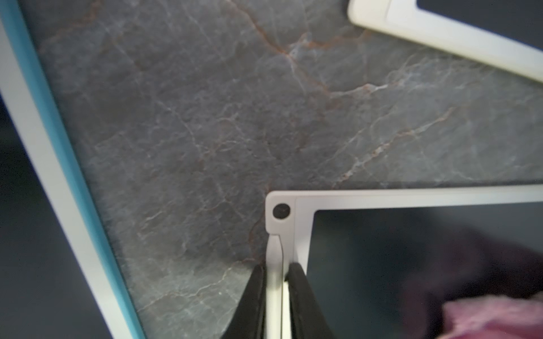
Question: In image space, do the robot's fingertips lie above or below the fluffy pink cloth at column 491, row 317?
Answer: above

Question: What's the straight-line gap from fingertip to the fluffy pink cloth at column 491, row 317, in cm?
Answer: 13.1

